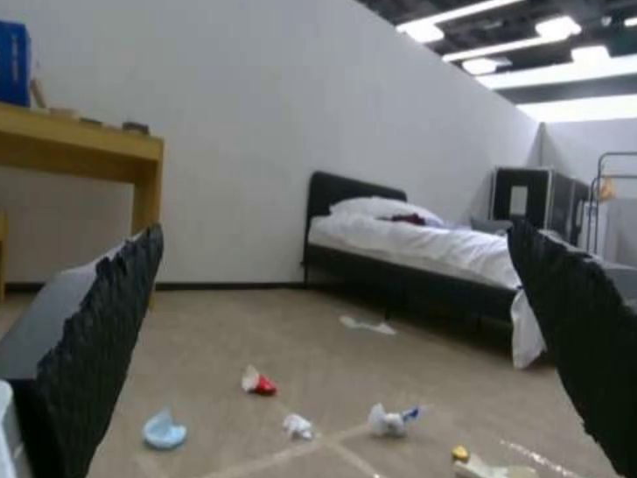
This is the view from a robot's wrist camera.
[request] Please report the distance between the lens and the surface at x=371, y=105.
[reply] The z-distance from the camera to the surface at x=371, y=105 is 434 cm.
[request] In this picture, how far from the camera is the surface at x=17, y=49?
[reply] In camera coordinates, the surface at x=17, y=49 has a depth of 201 cm.
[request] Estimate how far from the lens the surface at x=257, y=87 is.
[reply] From the viewpoint of this photo, the surface at x=257, y=87 is 345 cm away.
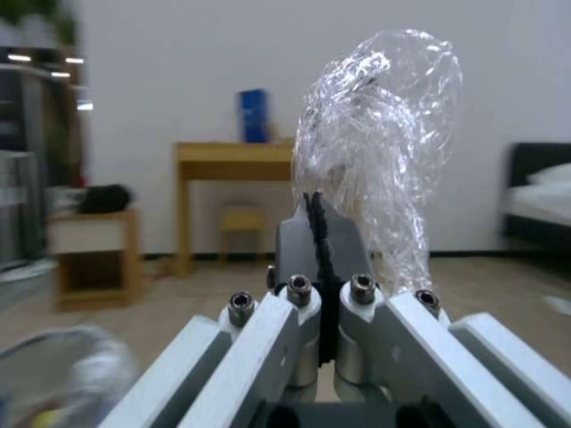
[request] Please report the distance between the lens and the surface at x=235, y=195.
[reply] The z-distance from the camera to the surface at x=235, y=195 is 264 cm.
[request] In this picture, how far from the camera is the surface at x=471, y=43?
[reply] In camera coordinates, the surface at x=471, y=43 has a depth of 256 cm.
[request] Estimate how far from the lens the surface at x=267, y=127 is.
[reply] From the viewpoint of this photo, the surface at x=267, y=127 is 218 cm away.
